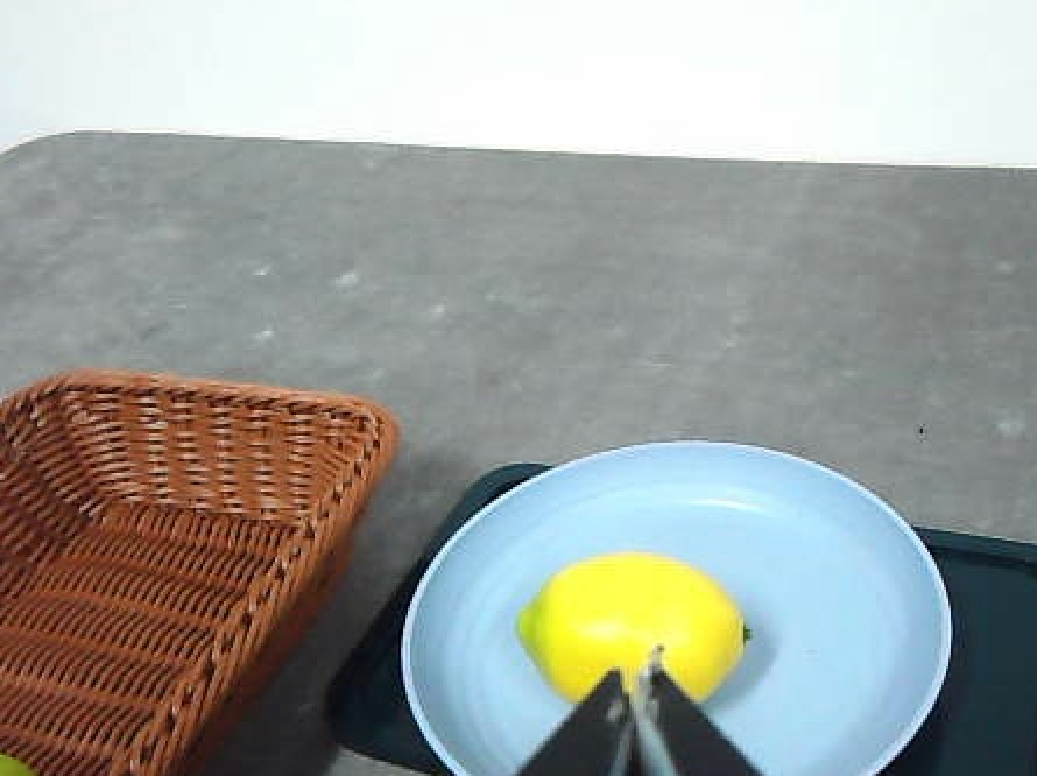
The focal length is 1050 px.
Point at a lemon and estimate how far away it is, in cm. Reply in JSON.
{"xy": [607, 609], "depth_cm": 34.5}
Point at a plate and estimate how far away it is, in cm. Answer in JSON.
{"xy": [830, 574], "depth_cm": 40.7}
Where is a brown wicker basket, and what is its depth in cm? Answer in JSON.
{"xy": [110, 562], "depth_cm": 45.7}
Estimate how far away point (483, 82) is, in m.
0.761
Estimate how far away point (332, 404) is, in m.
0.440
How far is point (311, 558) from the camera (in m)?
0.375
